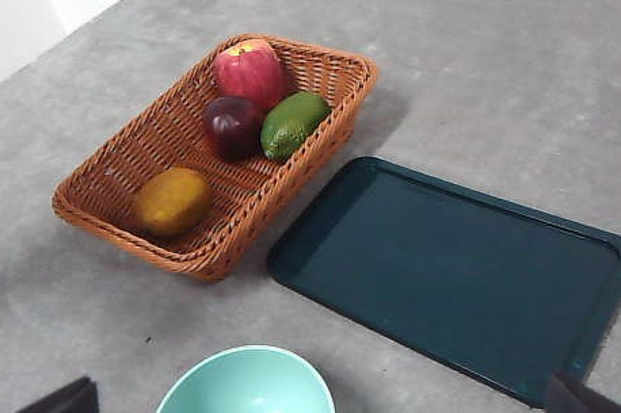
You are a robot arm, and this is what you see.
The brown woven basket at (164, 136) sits 61.6 cm from the camera.
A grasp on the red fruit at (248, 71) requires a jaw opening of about 6.7 cm.
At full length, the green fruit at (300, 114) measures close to 7.4 cm.
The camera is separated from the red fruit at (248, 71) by 60.4 cm.
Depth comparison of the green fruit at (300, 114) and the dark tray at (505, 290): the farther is the green fruit.
